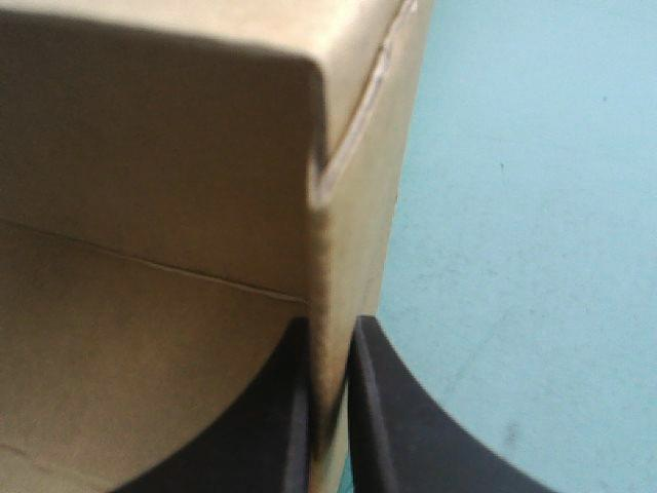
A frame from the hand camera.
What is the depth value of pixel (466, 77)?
31.5 centimetres
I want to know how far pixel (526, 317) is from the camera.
24.0 centimetres
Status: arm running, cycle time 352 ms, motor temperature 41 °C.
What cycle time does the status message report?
352 ms
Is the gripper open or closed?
Closed
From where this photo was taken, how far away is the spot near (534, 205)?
27.0 centimetres
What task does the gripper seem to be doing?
Gripping the edge of a cardboard box
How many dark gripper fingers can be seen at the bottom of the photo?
Two
